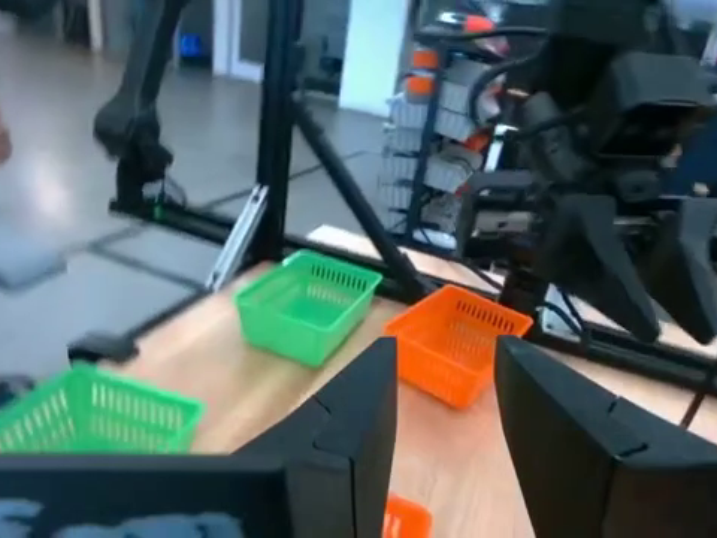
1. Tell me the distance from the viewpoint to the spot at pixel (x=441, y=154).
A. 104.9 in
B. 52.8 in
A
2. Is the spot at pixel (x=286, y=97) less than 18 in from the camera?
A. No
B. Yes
A
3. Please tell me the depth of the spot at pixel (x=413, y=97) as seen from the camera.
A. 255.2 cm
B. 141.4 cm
A
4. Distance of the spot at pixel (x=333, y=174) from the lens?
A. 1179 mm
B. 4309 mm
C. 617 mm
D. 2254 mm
C
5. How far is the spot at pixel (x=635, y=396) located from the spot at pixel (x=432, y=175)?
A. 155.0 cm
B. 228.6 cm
B
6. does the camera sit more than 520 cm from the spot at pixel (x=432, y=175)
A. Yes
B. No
B
